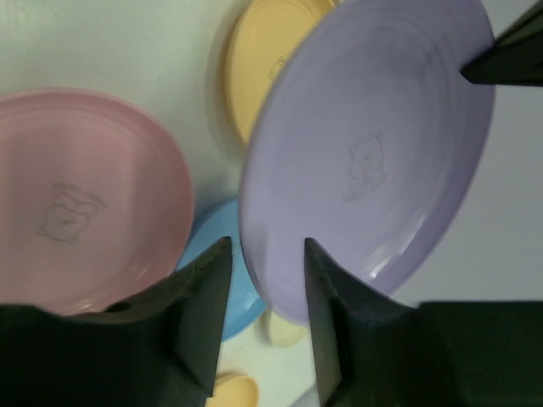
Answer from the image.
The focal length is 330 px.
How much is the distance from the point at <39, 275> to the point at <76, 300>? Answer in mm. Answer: 40
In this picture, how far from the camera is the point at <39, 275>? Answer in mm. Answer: 250
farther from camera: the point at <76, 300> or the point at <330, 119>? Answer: point at <76, 300>
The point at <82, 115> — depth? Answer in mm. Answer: 238
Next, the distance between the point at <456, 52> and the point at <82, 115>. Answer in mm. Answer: 248
